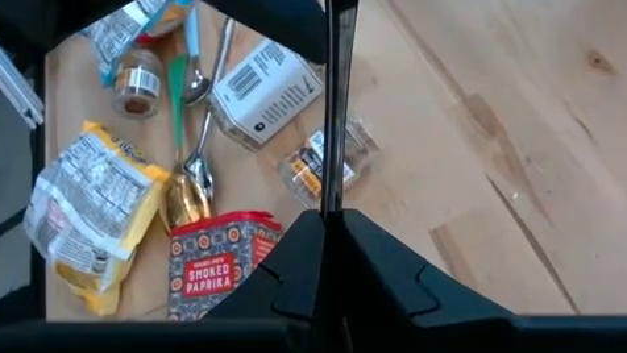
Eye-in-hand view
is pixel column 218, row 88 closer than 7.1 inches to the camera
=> no
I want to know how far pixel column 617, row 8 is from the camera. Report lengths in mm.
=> 248 millimeters
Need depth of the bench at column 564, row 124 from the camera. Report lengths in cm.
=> 23.9 centimeters
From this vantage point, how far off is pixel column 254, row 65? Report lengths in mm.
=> 296 millimeters
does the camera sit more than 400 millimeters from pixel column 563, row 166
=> no
